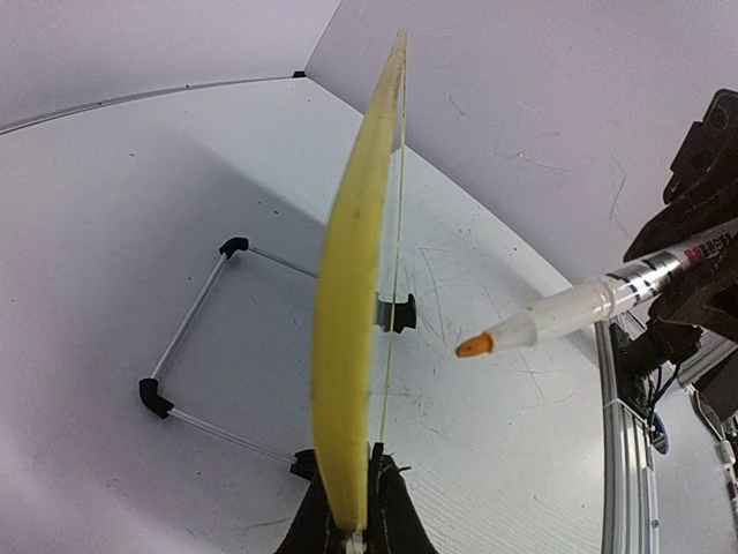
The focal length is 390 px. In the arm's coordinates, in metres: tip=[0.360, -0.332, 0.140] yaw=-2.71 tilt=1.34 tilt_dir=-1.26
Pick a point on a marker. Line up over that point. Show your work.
Marker: at (603, 297)
Where the gripper would land: (243, 538)
Gap right in the picture ≈ 0.025 m
Gap up in the picture ≈ 0.014 m
Picture right, in the arm's axes = (cos(yaw), sin(yaw)) = (cos(-2.71), sin(-2.71)) = (-0.908, -0.418)
Picture up, in the arm's axes = (-sin(yaw), cos(yaw)) = (0.418, -0.908)
Move = gap right × picture right + gap up × picture up = 0.025 × (-0.908, -0.418) + 0.014 × (0.418, -0.908) = (-0.017, -0.023) m
Target = tip + move = (0.360, -0.332) + (-0.017, -0.023) = (0.343, -0.355) m
Length of the move = √((-0.017)² + (-0.023)²) = 0.029 m
Already lined up (within 0.02 m)? 0.029 ≥ 0.02, so no
